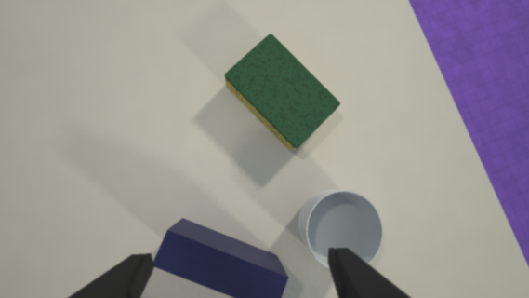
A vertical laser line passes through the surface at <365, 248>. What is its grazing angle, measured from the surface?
Approximately 3°
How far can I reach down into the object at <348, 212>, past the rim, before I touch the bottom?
Approximately 3.8 cm
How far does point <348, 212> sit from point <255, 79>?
Approximately 16.4 cm
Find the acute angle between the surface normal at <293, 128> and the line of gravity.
Approximately 0°
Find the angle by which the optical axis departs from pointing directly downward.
Approximately 9°
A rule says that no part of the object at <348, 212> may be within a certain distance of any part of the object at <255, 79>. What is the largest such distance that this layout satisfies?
Approximately 4.8 cm
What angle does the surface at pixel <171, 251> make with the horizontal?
Approximately 0°
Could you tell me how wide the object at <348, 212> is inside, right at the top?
Approximately 6.8 cm
